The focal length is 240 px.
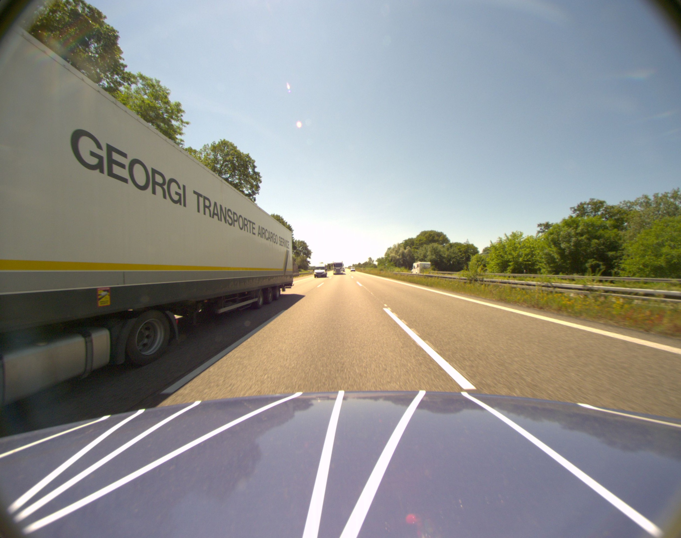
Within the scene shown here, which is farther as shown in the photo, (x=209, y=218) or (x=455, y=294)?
(x=455, y=294)

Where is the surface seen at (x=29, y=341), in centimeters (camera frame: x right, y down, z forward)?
(-320, 72, 245)

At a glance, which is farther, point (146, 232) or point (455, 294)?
point (455, 294)

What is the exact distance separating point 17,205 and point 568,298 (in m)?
12.1

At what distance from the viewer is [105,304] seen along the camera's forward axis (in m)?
3.23

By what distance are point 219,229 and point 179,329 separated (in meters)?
2.72

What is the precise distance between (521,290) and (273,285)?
1114 centimetres

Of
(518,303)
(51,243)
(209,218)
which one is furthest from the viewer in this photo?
(518,303)

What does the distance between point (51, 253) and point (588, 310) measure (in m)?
11.0

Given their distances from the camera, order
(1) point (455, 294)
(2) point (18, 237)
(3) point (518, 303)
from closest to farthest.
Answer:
(2) point (18, 237), (3) point (518, 303), (1) point (455, 294)

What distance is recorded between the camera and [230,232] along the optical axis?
689cm

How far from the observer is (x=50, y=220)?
2.67m

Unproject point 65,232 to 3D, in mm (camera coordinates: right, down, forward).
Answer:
(-3242, -464, 2807)

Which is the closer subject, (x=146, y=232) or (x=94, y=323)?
(x=94, y=323)

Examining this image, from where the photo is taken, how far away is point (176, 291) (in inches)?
181

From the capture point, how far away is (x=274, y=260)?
37.2ft

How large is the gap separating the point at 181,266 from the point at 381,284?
19.4 m

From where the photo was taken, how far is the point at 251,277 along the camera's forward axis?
843 cm

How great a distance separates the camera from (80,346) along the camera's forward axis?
305 cm

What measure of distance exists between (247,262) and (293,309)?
9.47 ft

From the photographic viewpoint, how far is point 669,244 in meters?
23.3

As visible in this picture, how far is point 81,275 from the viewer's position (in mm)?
2970

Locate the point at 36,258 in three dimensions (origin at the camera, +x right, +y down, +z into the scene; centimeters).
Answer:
(-325, -14, 255)
